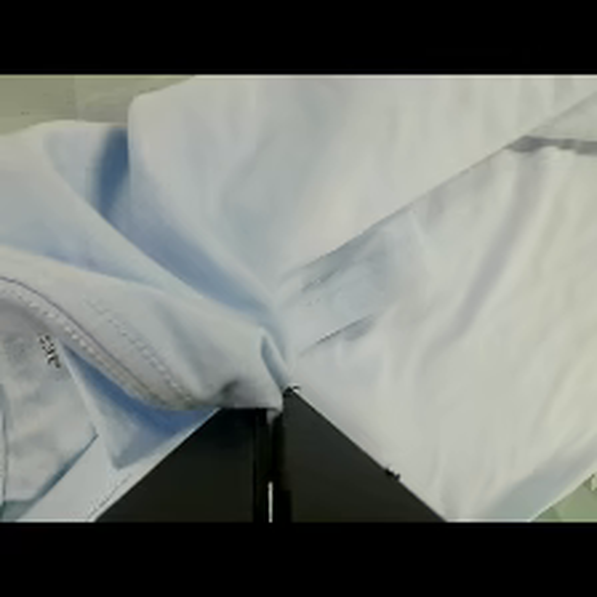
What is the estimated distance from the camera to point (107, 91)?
0.708 feet

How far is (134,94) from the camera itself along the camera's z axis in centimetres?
21.9
